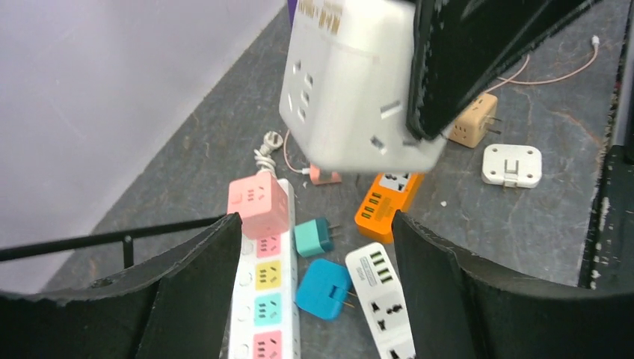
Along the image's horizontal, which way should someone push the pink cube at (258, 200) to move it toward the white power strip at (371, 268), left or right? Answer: right
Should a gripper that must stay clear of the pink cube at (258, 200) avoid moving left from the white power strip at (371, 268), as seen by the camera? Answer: yes
